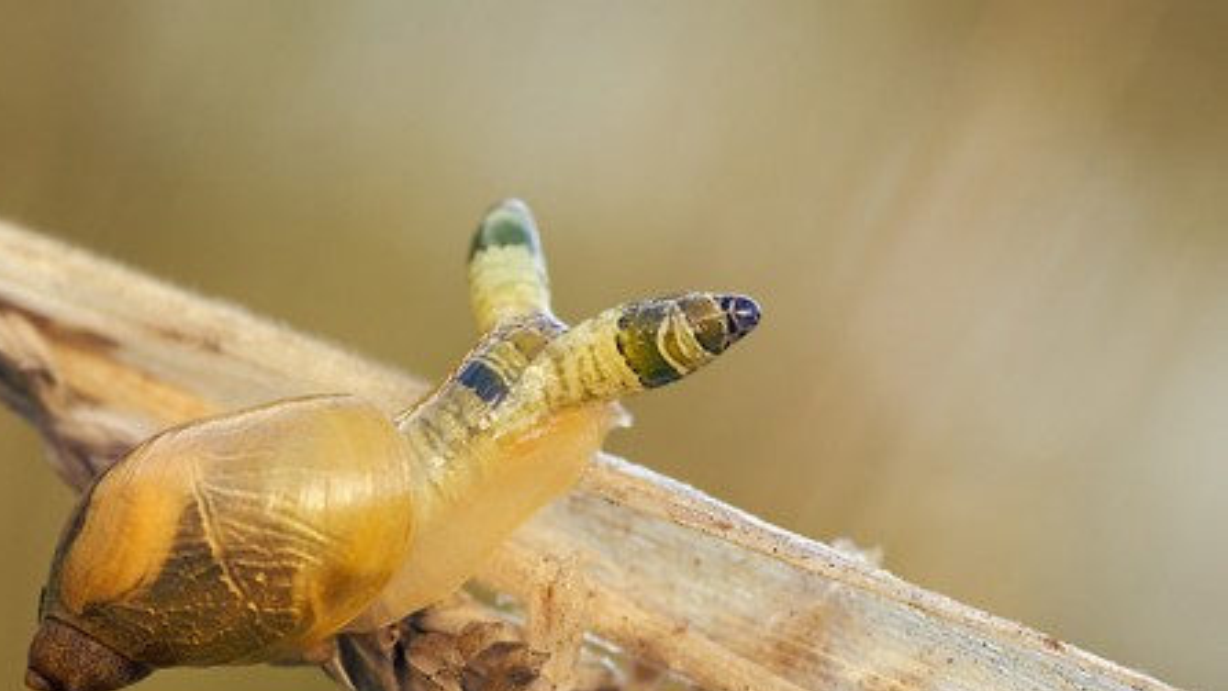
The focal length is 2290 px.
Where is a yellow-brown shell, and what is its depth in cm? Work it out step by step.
Location: (229, 540)
Edge pixels: (34, 640), (408, 458)
Size in pixels = √((408 − 34)² + (640 − 458)²) = 416 px
True size ≈ 1.2 cm
Depth = focal length × true size ÷ size in pixels = 2290 × 1.2 ÷ 416 = 6.6 cm
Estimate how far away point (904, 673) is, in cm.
6.7
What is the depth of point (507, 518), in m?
0.073
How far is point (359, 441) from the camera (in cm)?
6.9
